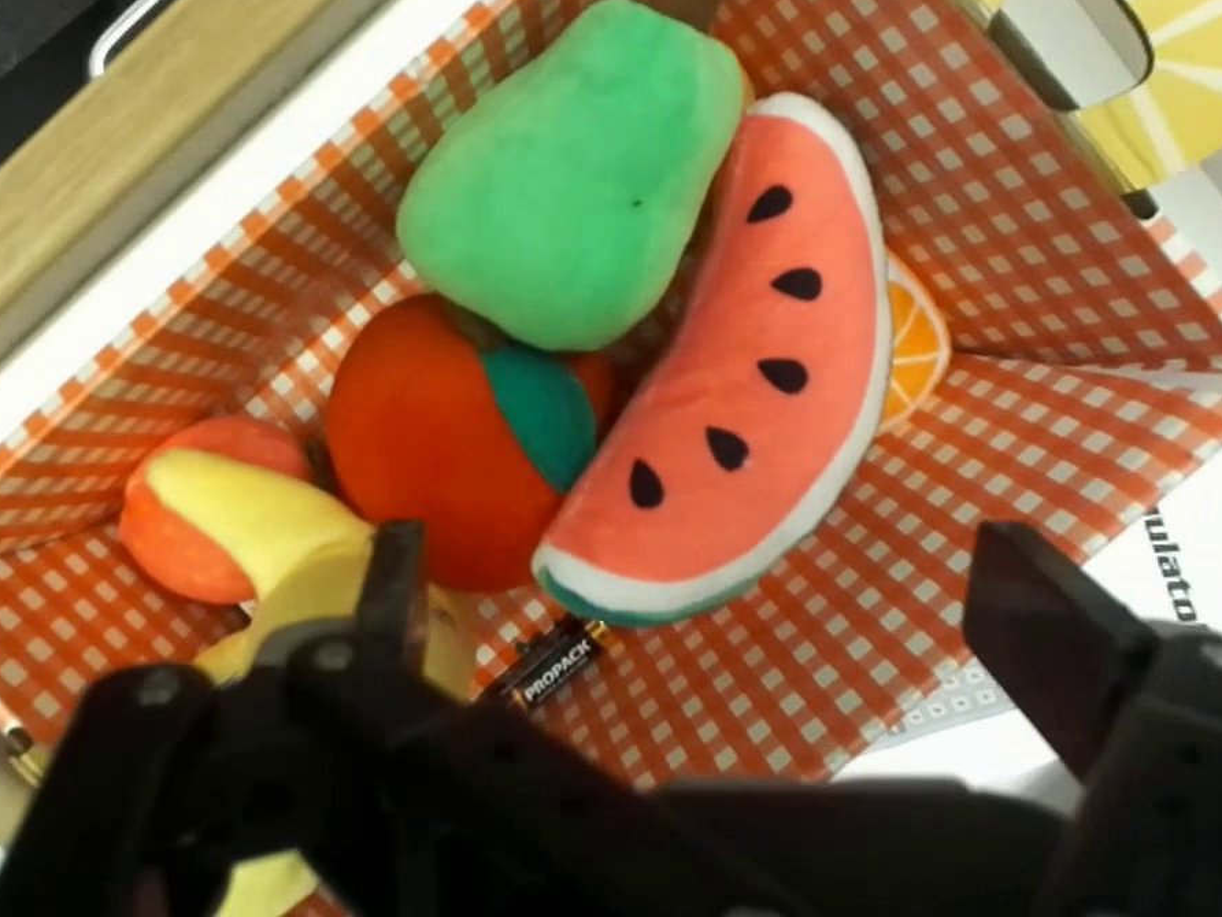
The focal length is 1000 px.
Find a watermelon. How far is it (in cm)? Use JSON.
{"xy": [734, 368], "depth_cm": 22.4}
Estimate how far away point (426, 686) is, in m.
0.108
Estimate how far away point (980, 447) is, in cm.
27.0
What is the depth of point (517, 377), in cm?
23.9
